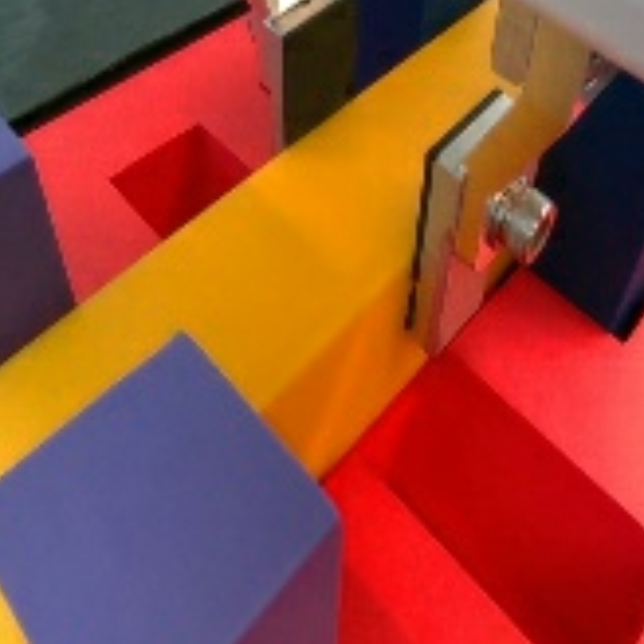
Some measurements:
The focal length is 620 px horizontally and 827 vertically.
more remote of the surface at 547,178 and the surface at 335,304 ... surface at 547,178
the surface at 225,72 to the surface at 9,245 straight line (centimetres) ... 12.9
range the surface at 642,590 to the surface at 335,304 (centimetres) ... 8.7
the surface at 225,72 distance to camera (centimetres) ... 22.0
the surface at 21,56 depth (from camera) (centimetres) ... 29.0
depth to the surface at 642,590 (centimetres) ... 13.5
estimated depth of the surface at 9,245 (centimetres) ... 10.5
